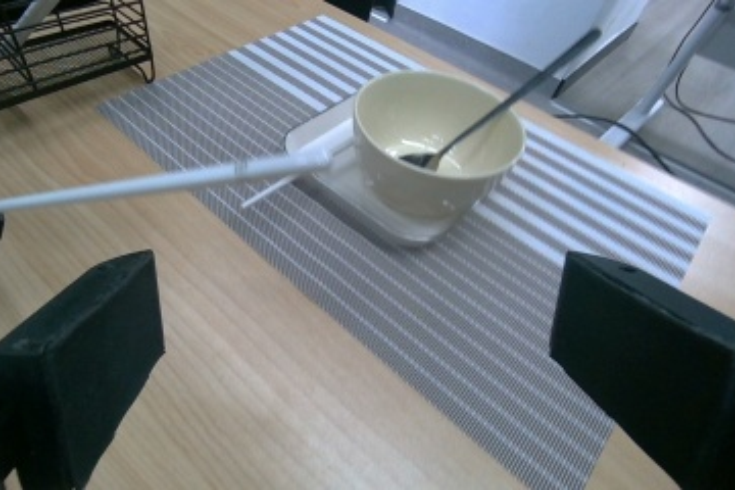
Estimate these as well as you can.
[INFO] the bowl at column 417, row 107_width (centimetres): 11.4
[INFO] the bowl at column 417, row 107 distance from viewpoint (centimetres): 35.4
